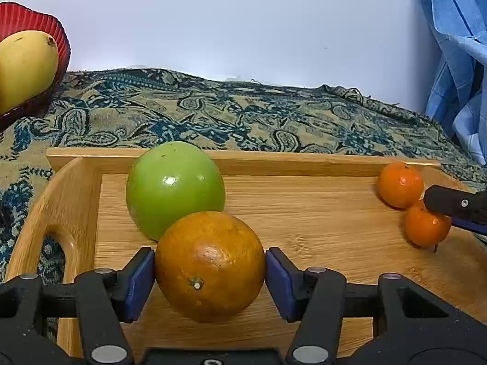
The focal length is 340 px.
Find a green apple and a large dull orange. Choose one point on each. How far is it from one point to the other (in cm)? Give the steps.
Green apple: pixel (175, 195), depth ~ 18.2 cm
Large dull orange: pixel (209, 266), depth ~ 12.4 cm
Difference in the image plane ~ 2.9 cm
Depth difference = 18.2 - 12.4 = 5.8 cm
Straight-line distance = sqrt(difference in the image plane**2 + depth difference**2) = sqrt(2.9**2 + 5.8**2) = 6.5 cm
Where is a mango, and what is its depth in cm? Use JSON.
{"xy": [23, 71], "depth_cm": 30.2}
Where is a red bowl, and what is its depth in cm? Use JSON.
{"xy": [30, 20], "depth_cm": 38.6}
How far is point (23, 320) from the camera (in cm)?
6.7
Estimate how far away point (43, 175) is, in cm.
24.8
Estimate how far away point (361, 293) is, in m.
0.09
